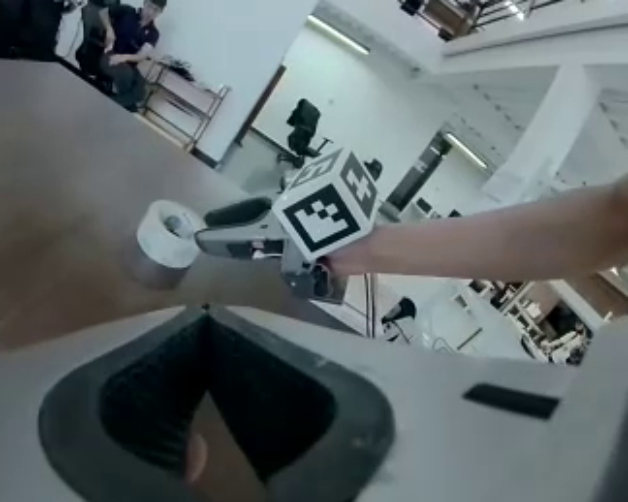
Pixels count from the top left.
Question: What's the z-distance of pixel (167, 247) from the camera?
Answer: 41 cm.

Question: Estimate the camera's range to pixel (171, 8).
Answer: 179 cm.

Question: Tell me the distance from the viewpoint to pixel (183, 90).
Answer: 221 cm.

